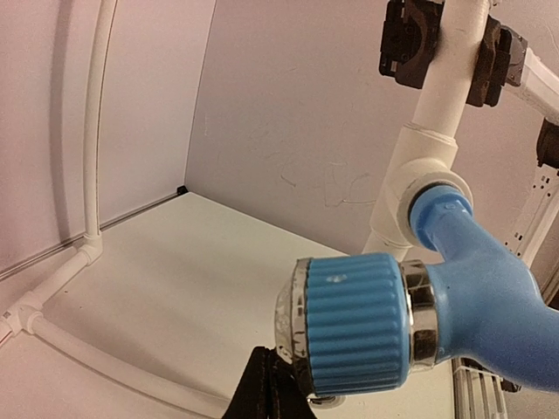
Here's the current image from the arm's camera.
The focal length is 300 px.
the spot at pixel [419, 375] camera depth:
14.4 inches
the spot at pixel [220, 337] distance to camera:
15.3 inches
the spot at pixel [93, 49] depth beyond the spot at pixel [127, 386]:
1.9 inches
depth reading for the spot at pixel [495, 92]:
6.7 inches
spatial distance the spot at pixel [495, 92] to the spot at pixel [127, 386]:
18.3 inches
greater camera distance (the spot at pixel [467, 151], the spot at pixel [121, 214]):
the spot at pixel [121, 214]
